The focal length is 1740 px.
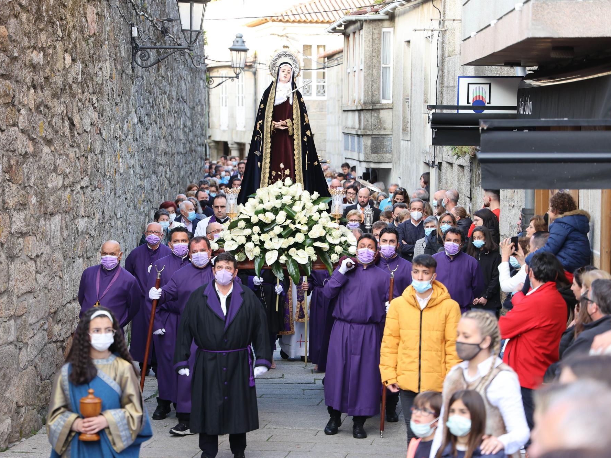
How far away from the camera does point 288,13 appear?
7800cm

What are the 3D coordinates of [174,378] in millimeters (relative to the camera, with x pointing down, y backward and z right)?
(1353, -15724, -1182)

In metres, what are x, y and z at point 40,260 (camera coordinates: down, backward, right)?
(0.26, -14.25, -2.17)

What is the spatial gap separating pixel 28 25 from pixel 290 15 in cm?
4509

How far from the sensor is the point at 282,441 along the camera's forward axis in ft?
46.5

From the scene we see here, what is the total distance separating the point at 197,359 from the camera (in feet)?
43.3

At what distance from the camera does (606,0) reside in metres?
12.1

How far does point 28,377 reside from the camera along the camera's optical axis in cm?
1373

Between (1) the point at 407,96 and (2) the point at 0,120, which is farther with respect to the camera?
(1) the point at 407,96

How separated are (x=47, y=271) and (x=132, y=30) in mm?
9662

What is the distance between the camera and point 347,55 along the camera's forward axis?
59534mm

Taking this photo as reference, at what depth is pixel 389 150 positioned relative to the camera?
52.7 metres

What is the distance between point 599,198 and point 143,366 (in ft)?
14.8

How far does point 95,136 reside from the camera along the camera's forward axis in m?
18.5

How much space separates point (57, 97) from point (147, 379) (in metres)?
4.76

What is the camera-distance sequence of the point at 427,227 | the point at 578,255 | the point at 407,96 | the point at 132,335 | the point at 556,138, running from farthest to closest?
the point at 407,96 > the point at 427,227 > the point at 132,335 > the point at 578,255 > the point at 556,138

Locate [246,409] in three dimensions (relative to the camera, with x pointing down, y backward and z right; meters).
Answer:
(1.35, -13.01, -0.44)

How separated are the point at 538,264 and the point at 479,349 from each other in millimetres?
3324

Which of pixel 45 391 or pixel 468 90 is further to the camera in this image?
pixel 468 90

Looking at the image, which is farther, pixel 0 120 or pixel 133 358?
pixel 133 358

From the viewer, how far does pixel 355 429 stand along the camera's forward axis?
576 inches

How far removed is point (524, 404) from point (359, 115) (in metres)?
42.0

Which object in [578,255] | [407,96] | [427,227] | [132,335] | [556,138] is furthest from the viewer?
[407,96]
